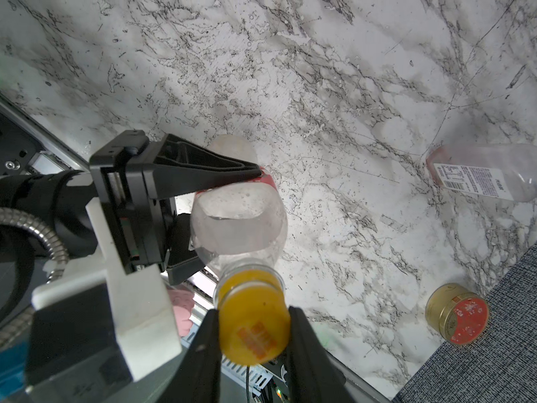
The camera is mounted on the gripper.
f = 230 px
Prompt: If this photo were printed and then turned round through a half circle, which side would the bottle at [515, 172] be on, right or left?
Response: left

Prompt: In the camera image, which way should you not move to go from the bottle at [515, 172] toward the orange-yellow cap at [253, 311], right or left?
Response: right

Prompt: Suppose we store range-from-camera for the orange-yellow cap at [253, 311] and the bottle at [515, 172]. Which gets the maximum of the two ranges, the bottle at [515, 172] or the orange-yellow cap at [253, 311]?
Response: the bottle

